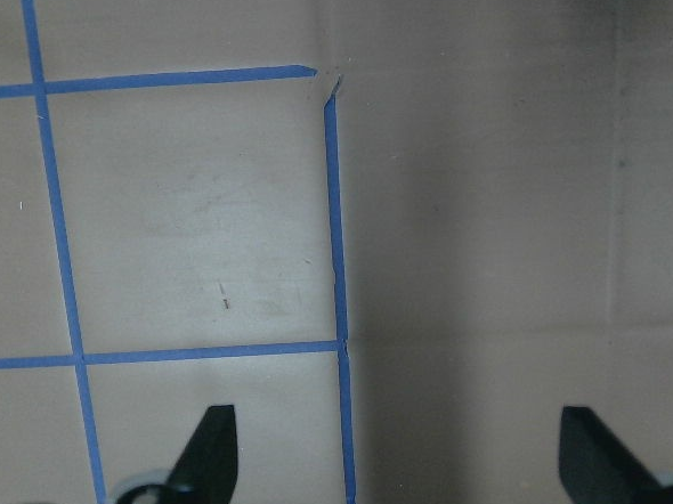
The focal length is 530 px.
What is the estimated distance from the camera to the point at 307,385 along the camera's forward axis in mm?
486

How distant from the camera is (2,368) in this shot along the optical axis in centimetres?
48.7

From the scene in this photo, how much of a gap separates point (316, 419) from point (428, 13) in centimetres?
36.7

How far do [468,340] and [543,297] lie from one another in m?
0.077

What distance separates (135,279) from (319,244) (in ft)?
0.547

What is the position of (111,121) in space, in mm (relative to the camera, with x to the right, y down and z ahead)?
(-189, -110, 446)

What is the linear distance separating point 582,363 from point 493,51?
0.285 m

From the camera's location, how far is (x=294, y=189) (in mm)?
454

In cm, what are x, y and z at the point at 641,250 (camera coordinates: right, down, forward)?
(26.7, -0.1, 45.8)

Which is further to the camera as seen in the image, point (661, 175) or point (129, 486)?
point (129, 486)

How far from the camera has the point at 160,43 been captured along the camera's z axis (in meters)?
0.434

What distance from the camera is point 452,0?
42.4cm

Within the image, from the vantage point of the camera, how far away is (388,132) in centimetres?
44.4

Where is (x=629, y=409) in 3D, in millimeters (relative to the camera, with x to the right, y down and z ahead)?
(270, 146, 485)

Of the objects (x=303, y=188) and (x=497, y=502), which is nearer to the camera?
(x=303, y=188)

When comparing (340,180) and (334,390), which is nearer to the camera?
(340,180)

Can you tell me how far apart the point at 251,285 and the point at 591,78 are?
13.25 inches

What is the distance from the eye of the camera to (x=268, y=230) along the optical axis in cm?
46.1

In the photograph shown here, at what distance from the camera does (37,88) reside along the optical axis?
0.442 meters

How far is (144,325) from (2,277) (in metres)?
0.130

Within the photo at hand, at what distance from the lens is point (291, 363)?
0.482 meters
